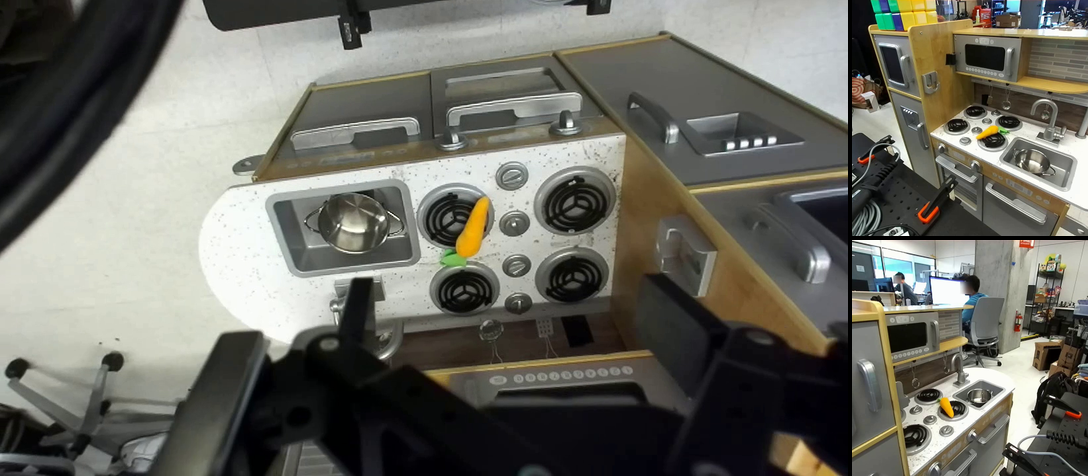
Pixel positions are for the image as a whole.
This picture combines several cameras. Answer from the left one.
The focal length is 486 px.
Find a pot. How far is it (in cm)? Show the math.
Location: (355, 225)
Edges: (325, 202), (381, 244)
Size in pixels = √((381 - 325)² + (244 - 202)²) = 70 px
Physical size ≈ 12.7 cm
Distance from the camera = focal length · physical size / size in pixels = 486 · 12.7 / 70 = 88.2 cm
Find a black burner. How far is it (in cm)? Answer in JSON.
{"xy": [444, 220], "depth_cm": 85.3}
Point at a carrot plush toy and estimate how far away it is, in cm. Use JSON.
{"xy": [473, 227], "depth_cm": 84.3}
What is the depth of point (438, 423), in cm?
8.3
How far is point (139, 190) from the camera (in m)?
1.460
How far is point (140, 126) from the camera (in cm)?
135.3
